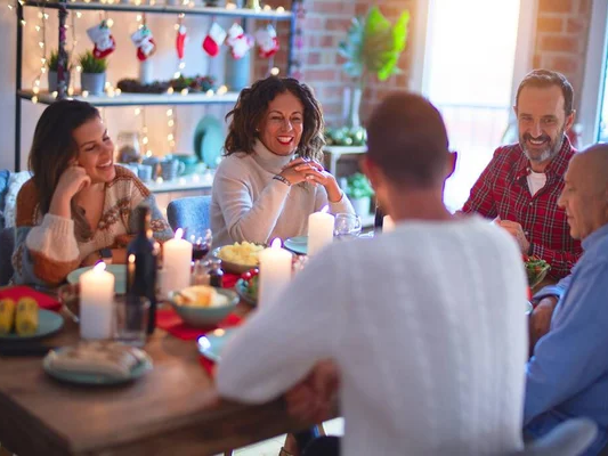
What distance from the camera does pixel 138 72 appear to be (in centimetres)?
445

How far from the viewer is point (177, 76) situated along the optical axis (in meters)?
4.56

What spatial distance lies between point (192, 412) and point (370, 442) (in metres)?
0.33

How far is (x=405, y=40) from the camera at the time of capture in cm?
494

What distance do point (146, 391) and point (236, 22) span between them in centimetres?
360

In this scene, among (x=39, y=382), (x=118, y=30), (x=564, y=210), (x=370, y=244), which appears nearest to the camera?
(x=370, y=244)

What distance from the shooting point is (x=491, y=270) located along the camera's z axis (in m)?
1.33

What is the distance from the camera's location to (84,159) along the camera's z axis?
242 centimetres

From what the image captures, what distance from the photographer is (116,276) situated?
2.17 meters

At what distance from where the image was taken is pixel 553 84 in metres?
2.89

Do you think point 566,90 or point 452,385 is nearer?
point 452,385

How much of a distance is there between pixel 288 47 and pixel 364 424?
3718mm

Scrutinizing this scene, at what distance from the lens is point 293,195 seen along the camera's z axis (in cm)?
298

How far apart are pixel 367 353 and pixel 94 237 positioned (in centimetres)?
135

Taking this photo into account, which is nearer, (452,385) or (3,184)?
(452,385)

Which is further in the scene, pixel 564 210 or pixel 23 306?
pixel 564 210

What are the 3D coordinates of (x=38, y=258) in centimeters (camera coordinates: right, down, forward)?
(-64, 7, 216)

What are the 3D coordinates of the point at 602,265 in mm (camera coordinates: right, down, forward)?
(604, 75, 1810)

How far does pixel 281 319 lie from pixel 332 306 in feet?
0.27

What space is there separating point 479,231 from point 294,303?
0.97 ft

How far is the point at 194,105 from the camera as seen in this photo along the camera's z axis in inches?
190

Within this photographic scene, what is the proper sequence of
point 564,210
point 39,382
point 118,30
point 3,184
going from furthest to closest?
point 118,30, point 3,184, point 564,210, point 39,382

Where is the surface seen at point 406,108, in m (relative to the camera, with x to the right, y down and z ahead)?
(0.16, -0.19, 1.43)
